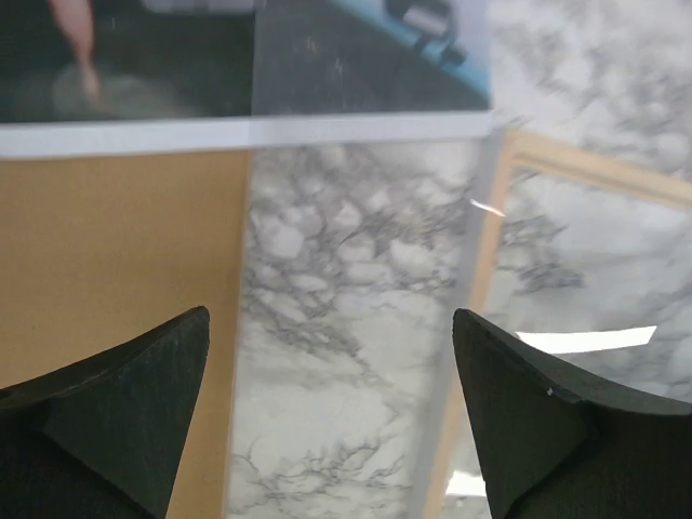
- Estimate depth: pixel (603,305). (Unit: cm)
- I'd say 36.8 cm.
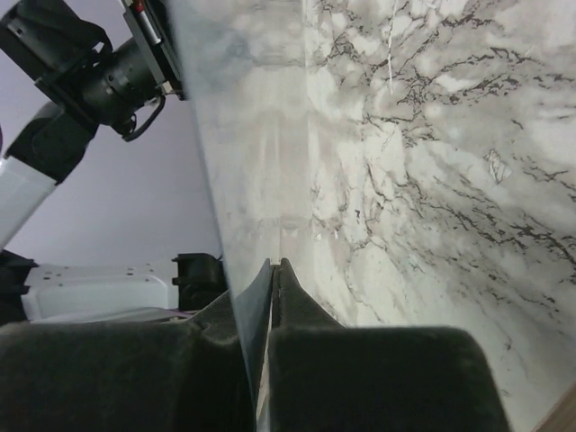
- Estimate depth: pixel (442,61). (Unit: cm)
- I'd say 13.4 cm.
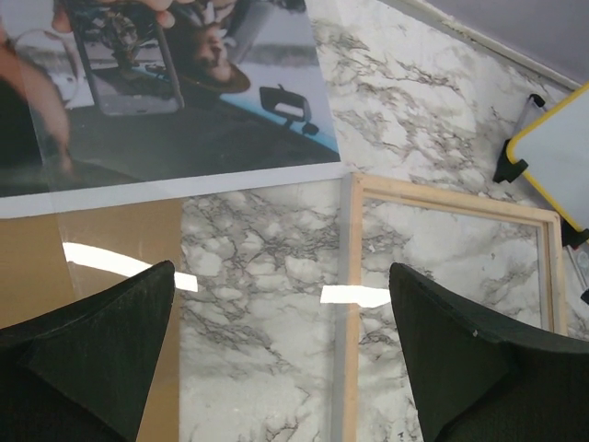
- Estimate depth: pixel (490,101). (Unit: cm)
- I'd say 49.6 cm.
